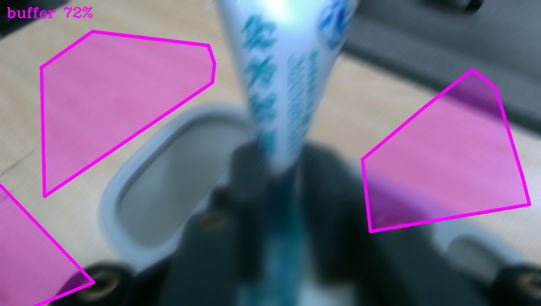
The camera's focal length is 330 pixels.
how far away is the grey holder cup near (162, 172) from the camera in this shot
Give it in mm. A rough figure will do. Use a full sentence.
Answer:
From the lens, the grey holder cup near (162, 172) is about 144 mm away.
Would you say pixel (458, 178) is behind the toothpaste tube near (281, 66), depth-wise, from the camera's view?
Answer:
yes
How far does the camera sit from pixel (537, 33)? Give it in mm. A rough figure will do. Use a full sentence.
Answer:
The distance between the lens and pixel (537, 33) is 1425 mm.
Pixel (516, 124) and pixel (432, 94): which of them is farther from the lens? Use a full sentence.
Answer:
Comparing pixel (432, 94) and pixel (516, 124), the more distant object is pixel (516, 124).
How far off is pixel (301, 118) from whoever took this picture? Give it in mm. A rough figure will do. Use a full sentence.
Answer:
From the viewpoint of this photo, pixel (301, 118) is 85 mm away.
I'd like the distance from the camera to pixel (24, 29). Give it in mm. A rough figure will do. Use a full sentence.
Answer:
Pixel (24, 29) has a depth from the camera of 330 mm.
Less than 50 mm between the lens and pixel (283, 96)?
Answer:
no
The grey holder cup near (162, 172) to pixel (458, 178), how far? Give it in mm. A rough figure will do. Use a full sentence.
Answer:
distance from the grey holder cup near (162, 172) to pixel (458, 178) is roughly 238 mm
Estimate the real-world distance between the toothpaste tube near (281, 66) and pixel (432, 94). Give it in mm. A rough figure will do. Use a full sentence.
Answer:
From the toothpaste tube near (281, 66) to pixel (432, 94) it is 294 mm.
